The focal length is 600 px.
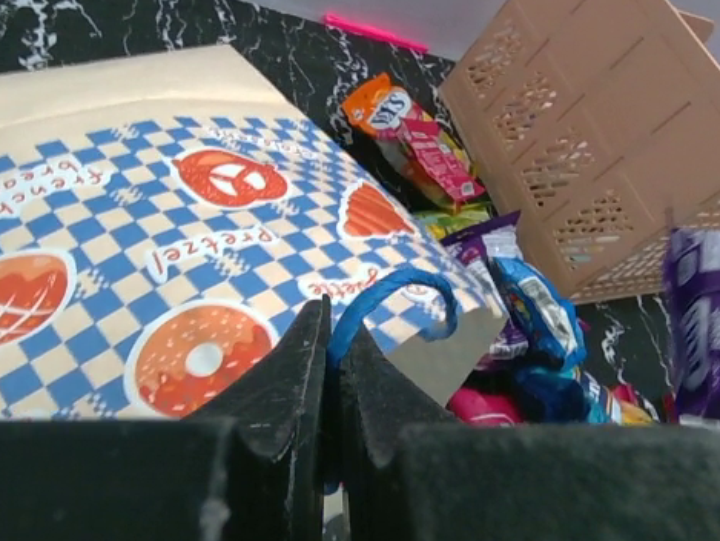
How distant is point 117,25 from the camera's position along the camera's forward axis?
58.1 cm

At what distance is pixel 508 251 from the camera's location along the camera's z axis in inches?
23.43

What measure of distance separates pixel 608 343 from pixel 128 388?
0.62 metres

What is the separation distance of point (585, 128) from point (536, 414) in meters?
0.29

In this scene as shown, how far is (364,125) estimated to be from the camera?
0.62m

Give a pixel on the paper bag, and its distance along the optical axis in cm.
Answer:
(91, 252), 21.9 cm

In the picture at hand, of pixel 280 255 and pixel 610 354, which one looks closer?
pixel 280 255

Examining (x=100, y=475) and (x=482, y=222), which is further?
(x=482, y=222)

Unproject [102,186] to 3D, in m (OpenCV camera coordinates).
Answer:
(-0.107, -0.035, 0.244)

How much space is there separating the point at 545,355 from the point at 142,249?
1.292 feet

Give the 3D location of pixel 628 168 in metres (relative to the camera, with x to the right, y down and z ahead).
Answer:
(0.256, -0.097, 0.574)

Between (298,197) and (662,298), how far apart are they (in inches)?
26.17

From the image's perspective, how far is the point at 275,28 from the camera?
2.290ft

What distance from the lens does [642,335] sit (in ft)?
2.40

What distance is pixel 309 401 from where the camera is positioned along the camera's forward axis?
0.09 m

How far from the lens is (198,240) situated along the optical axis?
236 millimetres

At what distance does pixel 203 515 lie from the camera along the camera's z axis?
0.03m

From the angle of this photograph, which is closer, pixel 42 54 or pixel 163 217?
pixel 163 217
